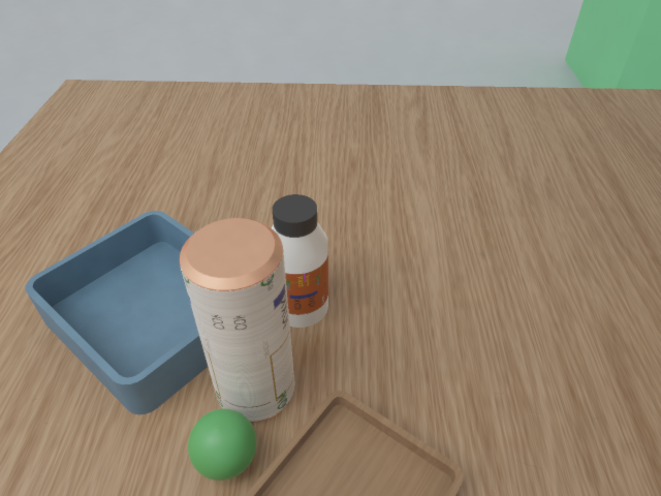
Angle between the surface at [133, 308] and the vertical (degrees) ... 90 deg
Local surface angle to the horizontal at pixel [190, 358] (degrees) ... 90 deg
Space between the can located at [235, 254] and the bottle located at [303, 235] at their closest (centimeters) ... 3 centimeters
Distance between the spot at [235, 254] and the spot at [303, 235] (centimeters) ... 9 centimeters
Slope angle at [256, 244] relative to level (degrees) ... 0 deg
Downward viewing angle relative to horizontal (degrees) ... 43 deg
